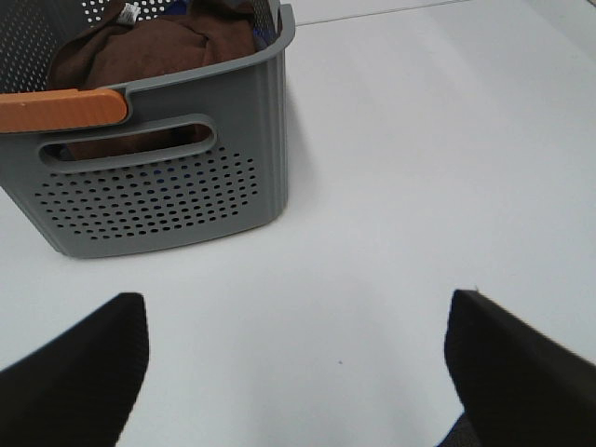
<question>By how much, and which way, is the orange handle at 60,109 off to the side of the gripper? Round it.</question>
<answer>14 cm to the left</answer>
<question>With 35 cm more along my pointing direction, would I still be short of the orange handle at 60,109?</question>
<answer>No</answer>
